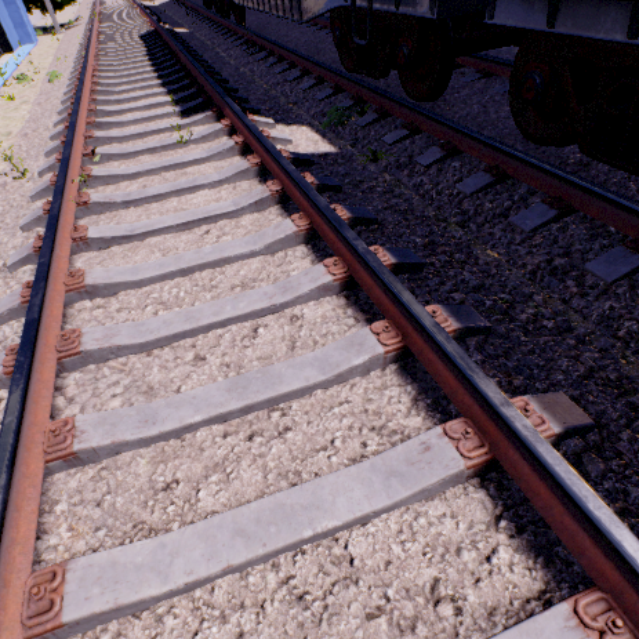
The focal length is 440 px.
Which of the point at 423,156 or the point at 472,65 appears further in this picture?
the point at 472,65

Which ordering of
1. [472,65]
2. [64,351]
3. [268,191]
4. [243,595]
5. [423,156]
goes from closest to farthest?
[243,595] → [64,351] → [268,191] → [423,156] → [472,65]

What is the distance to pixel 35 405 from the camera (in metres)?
2.22

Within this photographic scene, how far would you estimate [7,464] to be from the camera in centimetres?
181

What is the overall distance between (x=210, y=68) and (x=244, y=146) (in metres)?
5.37

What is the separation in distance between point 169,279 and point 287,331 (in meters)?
1.18

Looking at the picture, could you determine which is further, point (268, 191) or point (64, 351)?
point (268, 191)

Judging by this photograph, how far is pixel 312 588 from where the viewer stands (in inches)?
65.4

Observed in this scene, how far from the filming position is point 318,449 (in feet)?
7.04

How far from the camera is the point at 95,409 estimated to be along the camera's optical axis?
7.95 feet

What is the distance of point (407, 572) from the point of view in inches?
66.1

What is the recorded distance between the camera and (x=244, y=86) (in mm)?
8287

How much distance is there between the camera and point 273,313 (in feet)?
9.76

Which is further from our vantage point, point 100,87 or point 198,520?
point 100,87

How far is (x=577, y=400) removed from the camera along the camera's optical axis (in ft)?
7.49

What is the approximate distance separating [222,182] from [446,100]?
3509 millimetres

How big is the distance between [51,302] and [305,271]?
1738mm

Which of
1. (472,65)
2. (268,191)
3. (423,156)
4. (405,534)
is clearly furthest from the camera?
(472,65)

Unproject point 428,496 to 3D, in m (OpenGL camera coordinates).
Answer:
(0.47, -0.77, -1.91)

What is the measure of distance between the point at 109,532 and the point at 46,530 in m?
0.29

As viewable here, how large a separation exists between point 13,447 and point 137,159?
4.60 m

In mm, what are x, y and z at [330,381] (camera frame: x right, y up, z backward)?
(57, -343, -2414)

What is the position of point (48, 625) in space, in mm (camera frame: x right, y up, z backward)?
(-959, -1086, -1484)
